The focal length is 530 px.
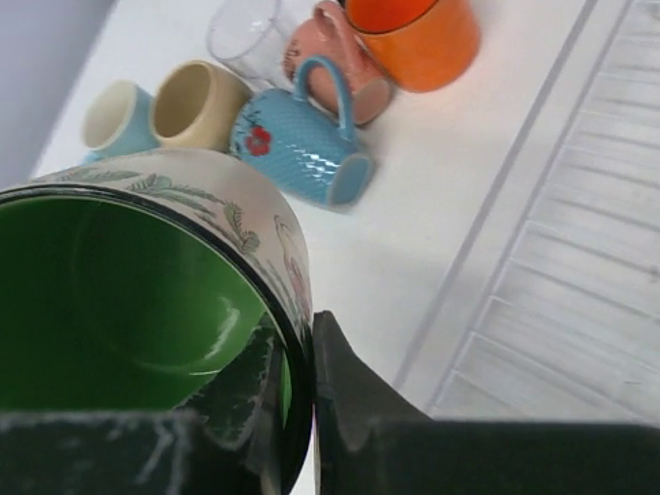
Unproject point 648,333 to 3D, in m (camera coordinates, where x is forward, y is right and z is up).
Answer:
(0.323, 0.190, -0.052)

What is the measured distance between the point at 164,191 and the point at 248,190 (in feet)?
0.136

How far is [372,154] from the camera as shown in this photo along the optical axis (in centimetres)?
47.2

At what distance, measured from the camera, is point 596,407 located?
12.74 inches

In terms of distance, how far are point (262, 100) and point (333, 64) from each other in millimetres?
65

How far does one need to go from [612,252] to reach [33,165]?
868 mm

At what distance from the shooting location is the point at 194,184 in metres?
0.131

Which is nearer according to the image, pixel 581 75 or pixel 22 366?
pixel 22 366

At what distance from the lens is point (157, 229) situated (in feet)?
0.577

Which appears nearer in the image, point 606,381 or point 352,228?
point 606,381

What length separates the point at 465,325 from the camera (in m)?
0.381

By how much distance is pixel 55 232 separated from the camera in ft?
0.517

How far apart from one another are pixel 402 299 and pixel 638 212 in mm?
168

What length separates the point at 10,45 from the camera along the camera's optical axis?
797 mm

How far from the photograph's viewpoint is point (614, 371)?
32.5cm

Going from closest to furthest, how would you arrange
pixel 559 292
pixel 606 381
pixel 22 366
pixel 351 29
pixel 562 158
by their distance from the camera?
pixel 22 366 → pixel 606 381 → pixel 559 292 → pixel 562 158 → pixel 351 29

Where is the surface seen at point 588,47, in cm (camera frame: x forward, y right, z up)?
(40.3, 19.2, 14.9)
